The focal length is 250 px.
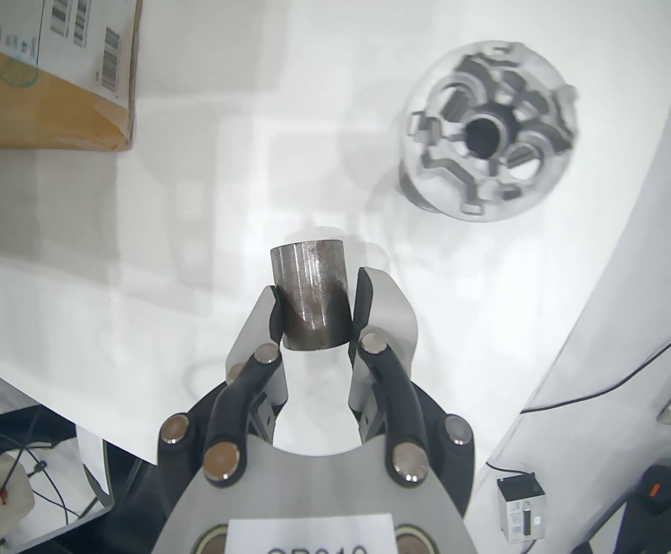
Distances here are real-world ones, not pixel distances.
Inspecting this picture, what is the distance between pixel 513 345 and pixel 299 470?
0.486ft

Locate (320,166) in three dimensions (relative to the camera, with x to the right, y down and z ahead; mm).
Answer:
(-4, -65, 144)

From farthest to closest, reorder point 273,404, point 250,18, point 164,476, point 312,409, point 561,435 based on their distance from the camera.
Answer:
point 561,435 > point 312,409 > point 250,18 > point 273,404 > point 164,476

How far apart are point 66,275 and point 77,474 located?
1.86m

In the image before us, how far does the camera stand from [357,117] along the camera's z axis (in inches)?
5.28

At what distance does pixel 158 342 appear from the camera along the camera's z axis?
194 mm

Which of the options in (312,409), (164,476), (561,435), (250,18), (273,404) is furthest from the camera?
(561,435)

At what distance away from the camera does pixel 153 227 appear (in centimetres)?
17.3

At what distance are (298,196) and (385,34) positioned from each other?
0.10 meters

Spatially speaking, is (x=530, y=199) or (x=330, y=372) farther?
(x=330, y=372)

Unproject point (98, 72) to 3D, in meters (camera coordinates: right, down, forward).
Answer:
(-0.129, -0.119, 0.127)

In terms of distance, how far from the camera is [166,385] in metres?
0.20

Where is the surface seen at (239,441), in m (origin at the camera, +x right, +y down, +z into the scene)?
(-0.022, 0.040, 0.062)

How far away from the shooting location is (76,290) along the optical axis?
0.652 feet

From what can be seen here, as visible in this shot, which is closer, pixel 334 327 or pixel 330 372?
pixel 334 327

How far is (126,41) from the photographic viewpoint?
138 mm

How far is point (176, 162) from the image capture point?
15.9 cm

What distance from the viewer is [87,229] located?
184 mm

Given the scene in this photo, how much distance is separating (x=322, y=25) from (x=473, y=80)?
10.2 centimetres

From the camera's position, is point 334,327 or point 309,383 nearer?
point 334,327

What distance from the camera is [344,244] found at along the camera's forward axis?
152 mm

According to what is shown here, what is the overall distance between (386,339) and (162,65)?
207 millimetres

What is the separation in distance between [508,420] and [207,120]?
10.56 inches
